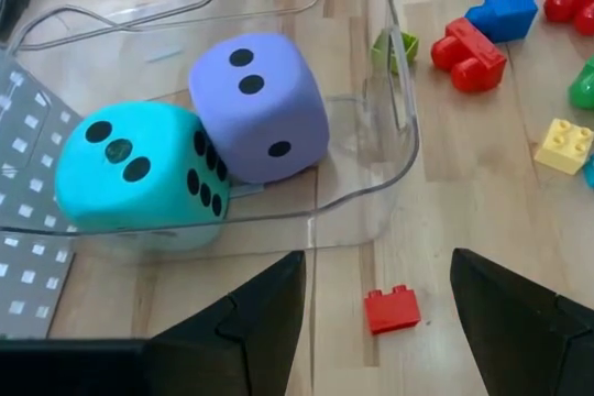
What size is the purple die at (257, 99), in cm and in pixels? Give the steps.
Real size: about 10.5 cm
Opposite edges: (228, 40), (294, 173)
Size in the image = sqrt((294 - 228)^2 + (173 - 40)^2) = 148 px
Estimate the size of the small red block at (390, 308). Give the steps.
Real size: about 3.1 cm
Opposite edges: (366, 314), (415, 303)
Size in the image = sqrt((415 - 366)^2 + (314 - 303)^2) = 50 px
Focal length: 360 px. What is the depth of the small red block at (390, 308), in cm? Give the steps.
Distance = focal length * real size / size in the image = 360 * 3.1 / 50 = 22.3 cm
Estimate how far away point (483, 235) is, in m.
0.27
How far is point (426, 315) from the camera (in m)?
0.24
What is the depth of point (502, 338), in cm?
7.6
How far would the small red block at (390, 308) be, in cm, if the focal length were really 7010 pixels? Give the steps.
Distance = focal length * real size / size in the image = 7010 * 3.1 / 50 = 434.6 cm
